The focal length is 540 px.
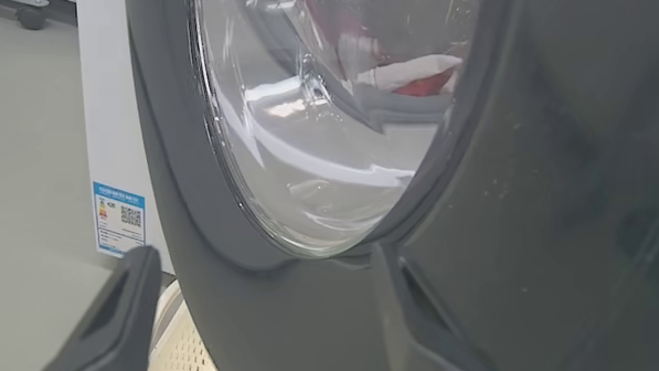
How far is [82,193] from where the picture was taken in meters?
0.692

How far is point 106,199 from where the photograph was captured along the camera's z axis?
0.595m

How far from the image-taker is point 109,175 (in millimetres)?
575

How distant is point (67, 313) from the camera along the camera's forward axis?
553 mm

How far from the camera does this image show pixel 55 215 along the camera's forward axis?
64.3cm
